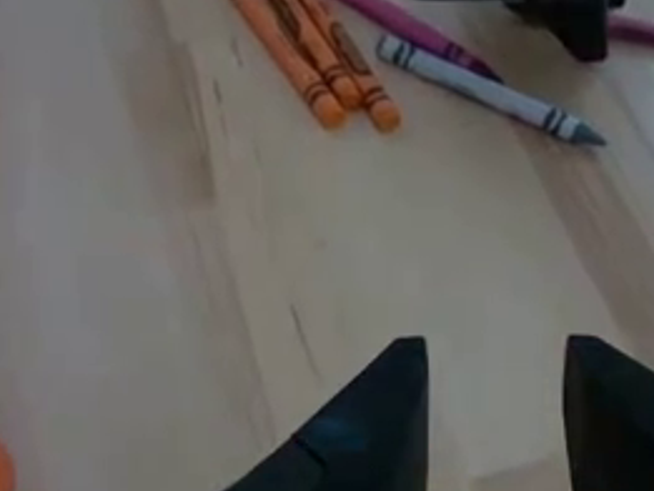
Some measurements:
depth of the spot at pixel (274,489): 6.6 centimetres.
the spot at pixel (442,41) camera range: 30.6 centimetres.
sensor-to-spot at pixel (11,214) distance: 25.1 centimetres.
